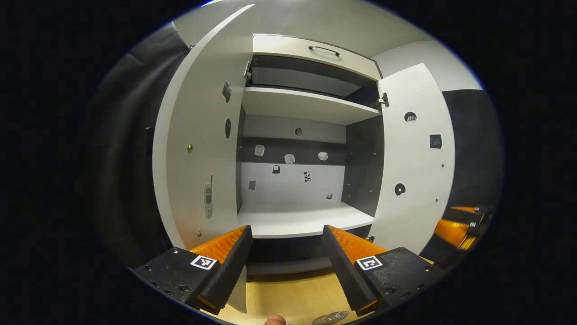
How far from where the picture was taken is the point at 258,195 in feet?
2.169

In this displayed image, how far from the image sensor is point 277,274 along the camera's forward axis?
37.1 centimetres

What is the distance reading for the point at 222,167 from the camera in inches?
8.95

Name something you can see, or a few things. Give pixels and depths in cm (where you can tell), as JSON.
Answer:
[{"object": "cabinet", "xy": [311, 103], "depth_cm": 42.5}, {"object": "bottle", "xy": [332, 318]}]

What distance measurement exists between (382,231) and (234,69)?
0.668 metres

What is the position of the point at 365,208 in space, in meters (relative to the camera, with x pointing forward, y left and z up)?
(0.513, -0.318, -0.204)

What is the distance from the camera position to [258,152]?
0.630m

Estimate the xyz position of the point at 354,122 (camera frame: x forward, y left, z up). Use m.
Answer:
(0.581, -0.298, 0.224)

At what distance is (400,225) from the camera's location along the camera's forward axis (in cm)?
31.4

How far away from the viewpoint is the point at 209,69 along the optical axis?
0.106 metres

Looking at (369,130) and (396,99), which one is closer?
(396,99)

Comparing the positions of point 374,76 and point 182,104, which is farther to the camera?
point 374,76

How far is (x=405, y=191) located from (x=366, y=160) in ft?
0.771

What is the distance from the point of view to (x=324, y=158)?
67.4 cm

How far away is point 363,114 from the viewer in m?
0.462

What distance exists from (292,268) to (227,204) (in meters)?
0.389

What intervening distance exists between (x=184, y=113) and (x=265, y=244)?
0.617 meters

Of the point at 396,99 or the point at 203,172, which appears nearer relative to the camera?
the point at 203,172
